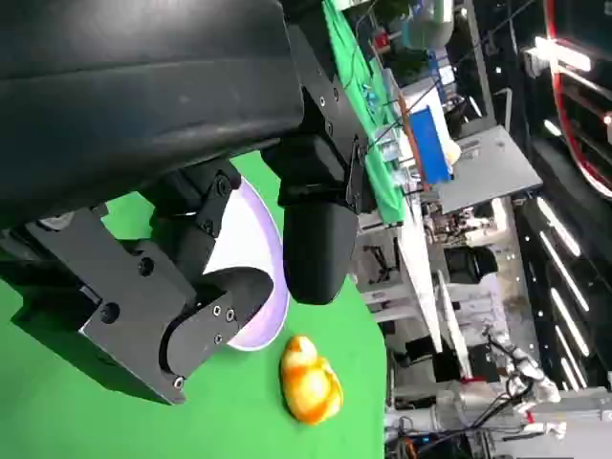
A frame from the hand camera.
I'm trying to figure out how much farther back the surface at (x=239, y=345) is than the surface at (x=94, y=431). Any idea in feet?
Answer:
0.4 feet
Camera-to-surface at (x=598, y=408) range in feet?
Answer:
6.8 feet
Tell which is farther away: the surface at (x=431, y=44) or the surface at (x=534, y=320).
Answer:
the surface at (x=534, y=320)
